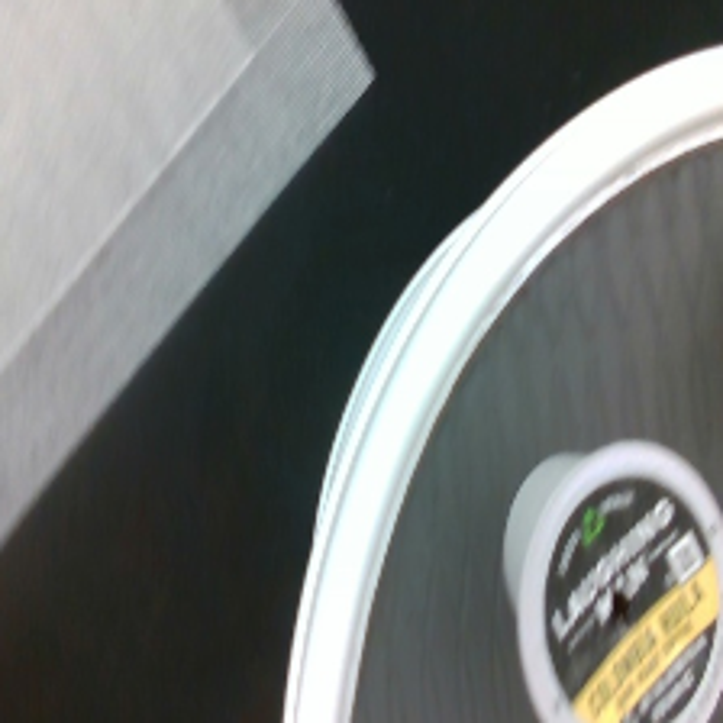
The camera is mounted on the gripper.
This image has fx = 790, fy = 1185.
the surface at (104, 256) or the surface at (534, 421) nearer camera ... the surface at (534, 421)
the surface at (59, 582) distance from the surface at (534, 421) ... 26 centimeters
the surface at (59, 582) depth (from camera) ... 39 centimeters
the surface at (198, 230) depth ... 39 centimeters
